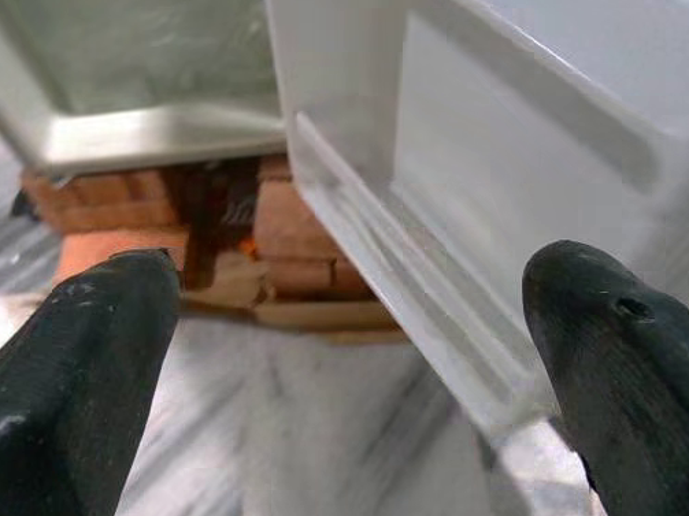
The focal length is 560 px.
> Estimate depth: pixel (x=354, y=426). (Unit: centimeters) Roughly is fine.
76 centimeters
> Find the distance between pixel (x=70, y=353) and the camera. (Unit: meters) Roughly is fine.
0.06 meters
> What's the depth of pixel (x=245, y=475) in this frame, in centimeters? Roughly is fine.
74 centimeters
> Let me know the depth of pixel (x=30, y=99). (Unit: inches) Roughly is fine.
27 inches
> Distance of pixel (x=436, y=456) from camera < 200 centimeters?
yes
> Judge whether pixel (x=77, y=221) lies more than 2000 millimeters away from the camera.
no
